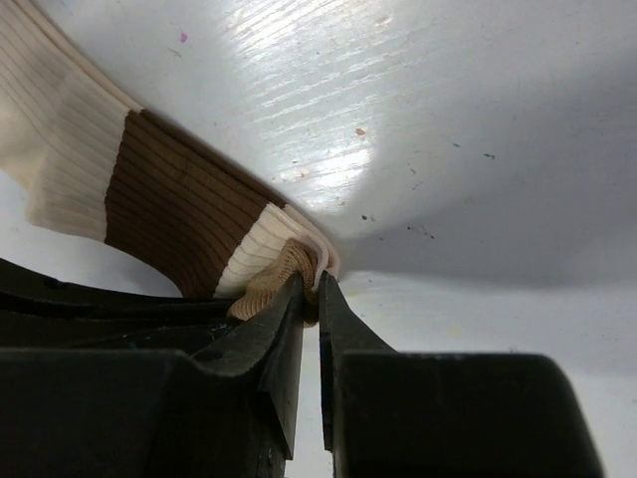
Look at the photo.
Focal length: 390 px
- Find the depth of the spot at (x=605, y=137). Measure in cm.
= 10.1
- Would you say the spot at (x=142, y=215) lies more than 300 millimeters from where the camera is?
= No.
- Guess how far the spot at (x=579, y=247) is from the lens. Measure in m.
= 0.120
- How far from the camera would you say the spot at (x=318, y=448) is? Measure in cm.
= 25.2
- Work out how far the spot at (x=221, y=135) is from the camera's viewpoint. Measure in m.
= 0.146
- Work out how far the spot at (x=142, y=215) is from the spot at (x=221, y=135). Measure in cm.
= 6.2
